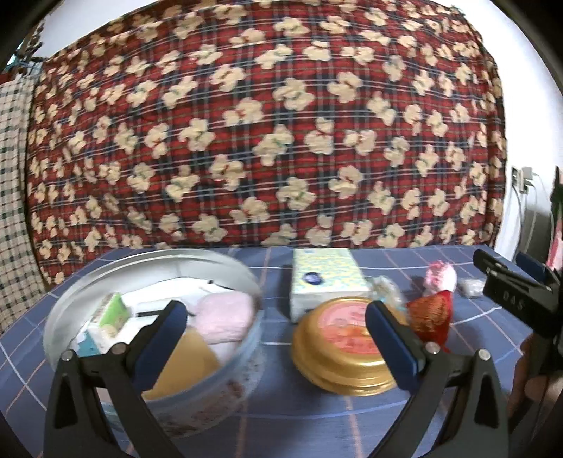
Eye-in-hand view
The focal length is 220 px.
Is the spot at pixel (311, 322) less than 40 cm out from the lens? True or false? true
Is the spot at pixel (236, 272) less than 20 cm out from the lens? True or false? false
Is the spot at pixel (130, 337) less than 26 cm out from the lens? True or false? true
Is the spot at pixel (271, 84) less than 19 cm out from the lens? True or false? false
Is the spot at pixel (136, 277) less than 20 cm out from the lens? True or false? false
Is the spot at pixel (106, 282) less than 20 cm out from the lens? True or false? false
